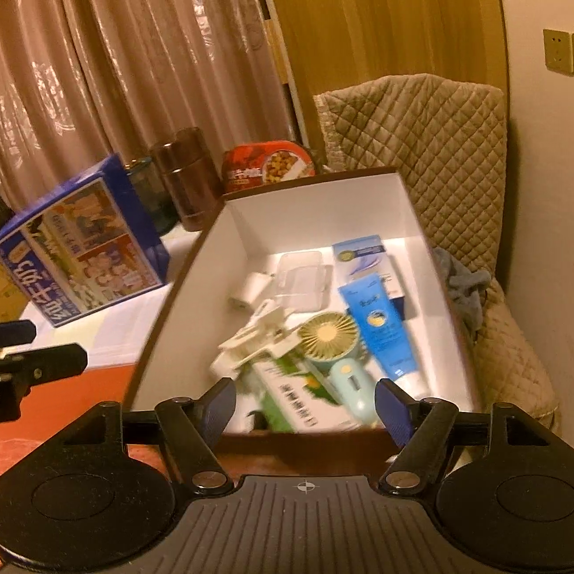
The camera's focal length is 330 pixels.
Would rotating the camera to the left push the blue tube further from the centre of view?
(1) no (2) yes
2
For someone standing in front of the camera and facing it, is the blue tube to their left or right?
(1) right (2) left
2
